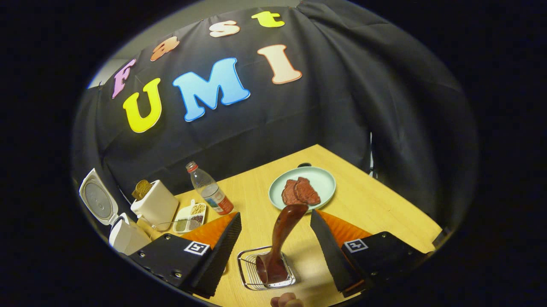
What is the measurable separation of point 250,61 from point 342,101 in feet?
1.74

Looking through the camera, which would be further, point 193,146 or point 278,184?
point 193,146

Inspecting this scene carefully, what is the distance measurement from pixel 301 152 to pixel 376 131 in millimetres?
412

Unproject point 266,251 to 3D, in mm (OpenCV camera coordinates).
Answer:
(-19, 234, 227)

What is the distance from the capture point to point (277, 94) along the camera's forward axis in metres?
0.60

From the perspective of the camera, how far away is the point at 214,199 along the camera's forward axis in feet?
1.03

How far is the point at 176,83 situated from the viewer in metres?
0.47

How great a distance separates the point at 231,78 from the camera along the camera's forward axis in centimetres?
53.6

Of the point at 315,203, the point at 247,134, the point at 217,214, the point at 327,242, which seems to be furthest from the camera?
the point at 247,134

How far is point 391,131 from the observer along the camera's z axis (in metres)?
0.43

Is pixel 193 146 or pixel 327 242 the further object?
pixel 193 146

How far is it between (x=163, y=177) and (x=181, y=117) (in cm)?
39.9

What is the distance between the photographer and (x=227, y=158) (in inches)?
25.64

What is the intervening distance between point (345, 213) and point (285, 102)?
0.58 meters

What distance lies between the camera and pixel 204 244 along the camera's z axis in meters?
0.07

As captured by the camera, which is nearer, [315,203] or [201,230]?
[201,230]

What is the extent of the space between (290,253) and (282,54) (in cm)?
89.6

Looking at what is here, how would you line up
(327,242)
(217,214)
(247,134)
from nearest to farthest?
(327,242) < (217,214) < (247,134)

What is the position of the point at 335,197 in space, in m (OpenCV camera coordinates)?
(0.160, 0.123, 0.321)

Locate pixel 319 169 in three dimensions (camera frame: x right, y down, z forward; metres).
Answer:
(0.139, 0.050, 0.411)

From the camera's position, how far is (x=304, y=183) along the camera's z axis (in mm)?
372

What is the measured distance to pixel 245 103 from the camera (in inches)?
23.20

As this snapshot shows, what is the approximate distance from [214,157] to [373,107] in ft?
2.73
